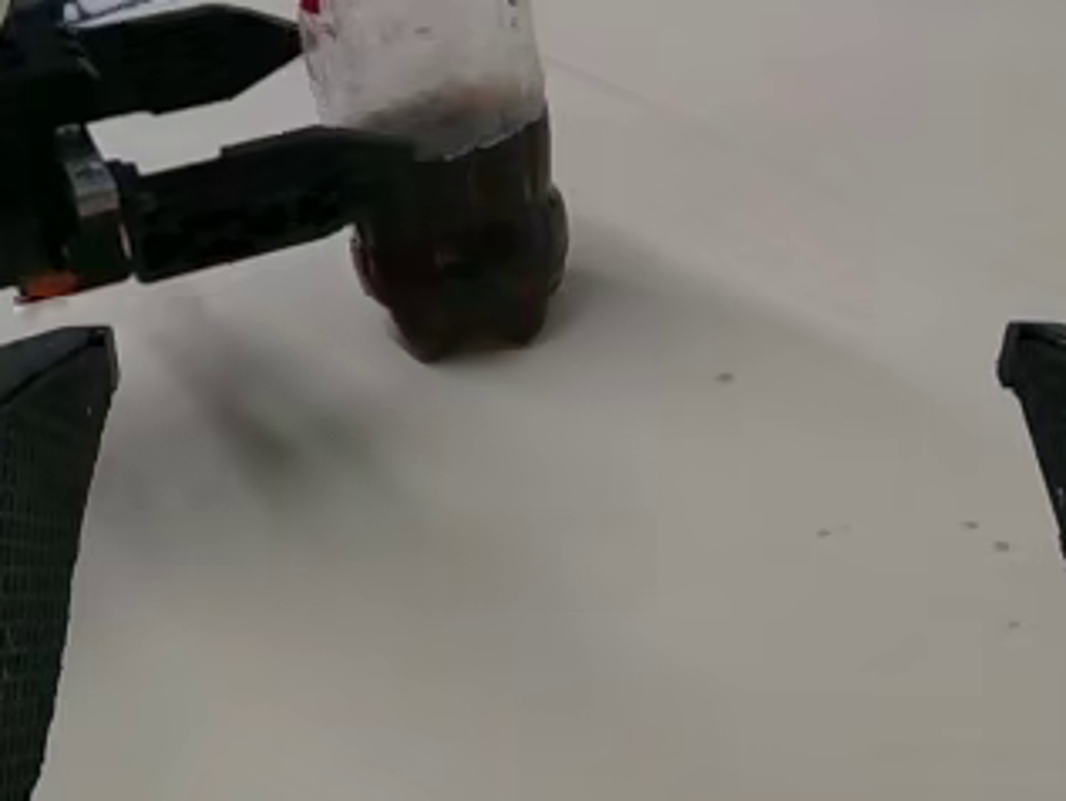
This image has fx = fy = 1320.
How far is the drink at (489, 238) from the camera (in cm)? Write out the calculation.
Real size: about 5.9 cm
Endpoints: (359, 262), (567, 224)
Size in pixels = sqrt((567 - 359)^2 + (262 - 224)^2) = 211 px
Depth = focal length * real size / size in pixels = 1320 * 5.9 / 211 = 36.9 cm
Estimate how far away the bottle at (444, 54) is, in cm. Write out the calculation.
Real size: about 5.9 cm
Endpoints: (309, 78), (531, 39)
Size in pixels = sqrt((531 - 309)^2 + (78 - 39)^2) = 225 px
Depth = focal length * real size / size in pixels = 1320 * 5.9 / 225 = 34.6 cm
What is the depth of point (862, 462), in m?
0.31
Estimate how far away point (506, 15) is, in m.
0.34
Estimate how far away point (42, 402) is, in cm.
8.6
